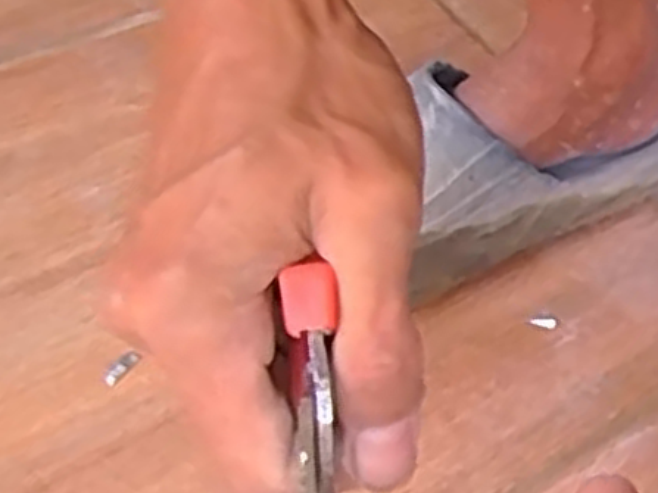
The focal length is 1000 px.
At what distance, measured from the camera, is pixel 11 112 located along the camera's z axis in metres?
0.61

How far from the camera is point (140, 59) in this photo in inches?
25.60

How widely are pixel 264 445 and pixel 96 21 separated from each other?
49.1 centimetres

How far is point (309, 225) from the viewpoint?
0.23 metres

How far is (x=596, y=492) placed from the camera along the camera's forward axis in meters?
0.23

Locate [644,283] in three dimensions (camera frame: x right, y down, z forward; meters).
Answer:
(0.174, 0.020, 0.540)

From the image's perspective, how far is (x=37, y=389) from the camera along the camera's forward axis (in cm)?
49.1

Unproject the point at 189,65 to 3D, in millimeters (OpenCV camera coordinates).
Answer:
(-35, -46, 255)

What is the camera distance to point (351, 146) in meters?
0.23

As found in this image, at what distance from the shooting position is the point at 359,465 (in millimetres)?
242

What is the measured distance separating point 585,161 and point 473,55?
6.00 inches

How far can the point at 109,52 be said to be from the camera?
2.134 ft

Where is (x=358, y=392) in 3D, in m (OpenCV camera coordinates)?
(0.007, 0.033, 0.235)

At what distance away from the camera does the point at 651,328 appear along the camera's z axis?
519 mm
